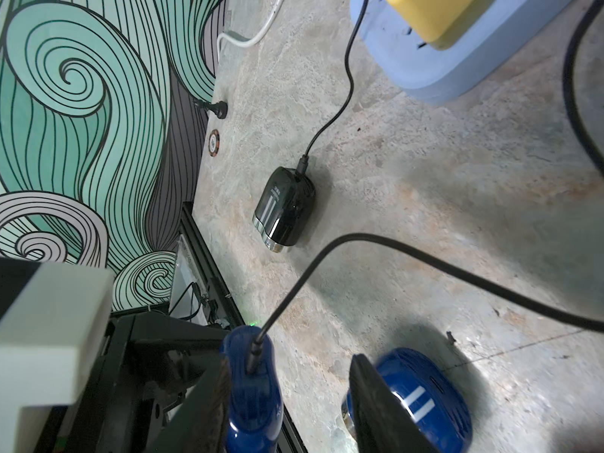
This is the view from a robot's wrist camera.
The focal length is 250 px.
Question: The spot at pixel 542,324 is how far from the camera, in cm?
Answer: Approximately 12 cm.

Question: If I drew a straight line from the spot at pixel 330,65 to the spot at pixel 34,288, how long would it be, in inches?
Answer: Approximately 9 in.

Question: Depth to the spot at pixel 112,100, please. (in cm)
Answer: Approximately 37 cm.

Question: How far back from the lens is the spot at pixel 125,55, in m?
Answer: Approximately 0.36 m.

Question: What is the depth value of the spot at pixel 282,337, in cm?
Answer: Approximately 26 cm.

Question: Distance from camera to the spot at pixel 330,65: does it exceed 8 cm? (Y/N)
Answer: Y.

